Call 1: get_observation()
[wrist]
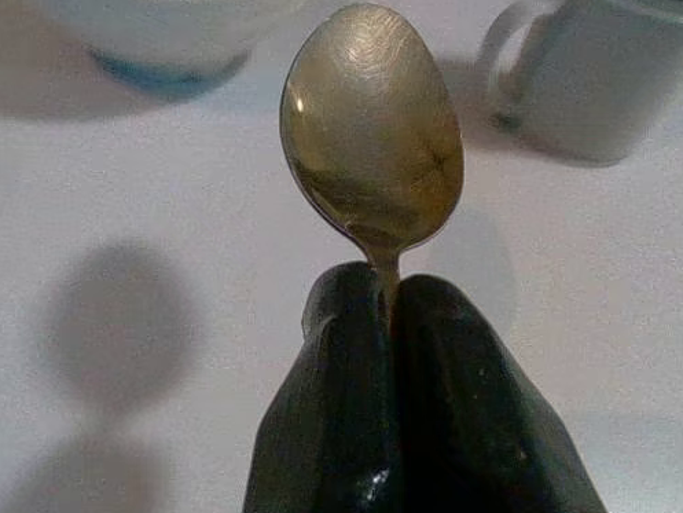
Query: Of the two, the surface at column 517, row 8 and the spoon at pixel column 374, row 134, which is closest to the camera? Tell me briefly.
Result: Looks like the spoon at pixel column 374, row 134.
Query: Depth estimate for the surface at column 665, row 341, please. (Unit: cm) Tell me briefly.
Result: 20.6 centimetres from the camera.
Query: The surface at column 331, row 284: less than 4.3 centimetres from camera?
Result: No.
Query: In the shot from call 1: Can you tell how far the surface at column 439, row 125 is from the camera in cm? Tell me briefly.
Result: Looks like 12.2 centimetres.
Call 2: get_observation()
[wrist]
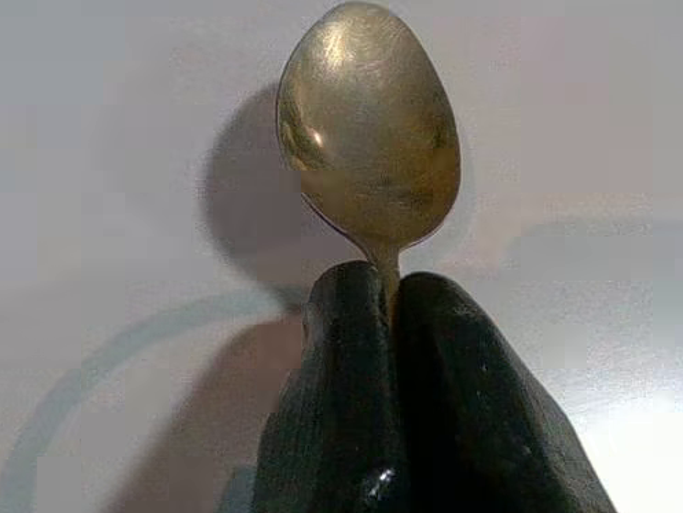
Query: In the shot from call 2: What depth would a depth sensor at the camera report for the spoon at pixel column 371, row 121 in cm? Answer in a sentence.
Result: I'd estimate 12.0 centimetres.
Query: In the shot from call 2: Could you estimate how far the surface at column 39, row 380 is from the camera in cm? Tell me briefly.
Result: 10.1 centimetres.
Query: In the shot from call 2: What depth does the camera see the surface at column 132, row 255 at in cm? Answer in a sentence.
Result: It's roughly 11.4 centimetres from the lens.
